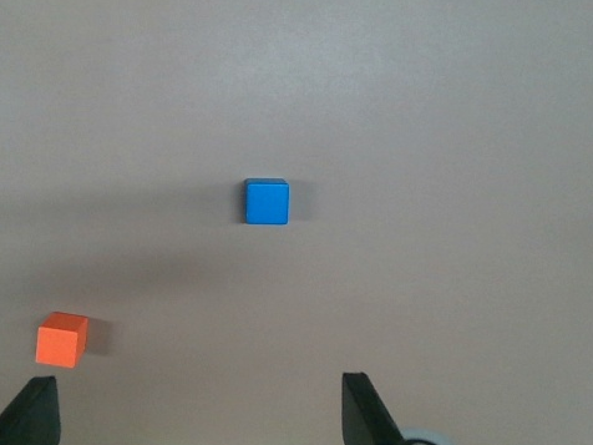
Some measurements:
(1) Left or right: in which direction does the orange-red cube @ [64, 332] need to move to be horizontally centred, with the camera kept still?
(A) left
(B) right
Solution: B
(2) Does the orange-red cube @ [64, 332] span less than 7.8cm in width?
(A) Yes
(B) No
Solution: A
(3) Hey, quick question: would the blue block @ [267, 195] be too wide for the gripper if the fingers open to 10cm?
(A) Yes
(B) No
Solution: B
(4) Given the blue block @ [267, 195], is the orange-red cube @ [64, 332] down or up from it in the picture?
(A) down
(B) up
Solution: A
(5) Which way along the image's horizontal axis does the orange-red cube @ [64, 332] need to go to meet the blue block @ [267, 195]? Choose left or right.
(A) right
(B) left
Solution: A
